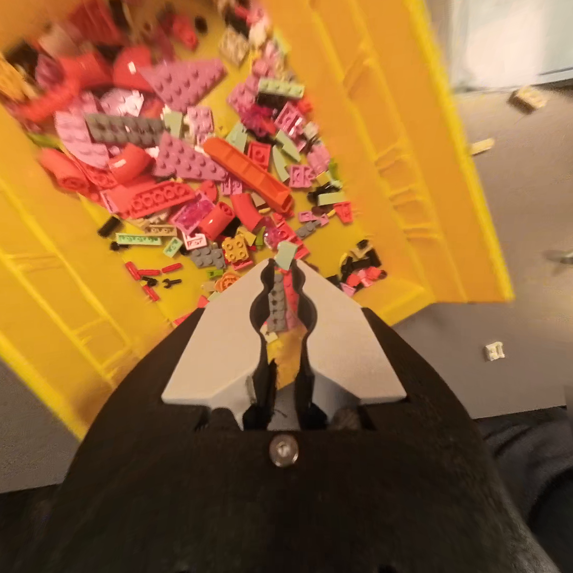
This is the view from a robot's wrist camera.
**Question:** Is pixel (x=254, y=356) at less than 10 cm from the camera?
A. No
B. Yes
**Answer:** B

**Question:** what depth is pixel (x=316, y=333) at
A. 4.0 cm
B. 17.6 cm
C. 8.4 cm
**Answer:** C

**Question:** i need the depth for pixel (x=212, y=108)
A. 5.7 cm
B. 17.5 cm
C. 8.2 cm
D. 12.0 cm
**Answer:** B

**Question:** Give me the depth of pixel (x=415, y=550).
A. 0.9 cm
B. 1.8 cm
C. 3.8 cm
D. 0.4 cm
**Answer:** C

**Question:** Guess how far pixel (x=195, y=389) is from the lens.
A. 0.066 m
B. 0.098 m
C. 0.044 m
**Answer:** A

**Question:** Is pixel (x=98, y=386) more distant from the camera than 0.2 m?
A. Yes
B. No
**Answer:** B

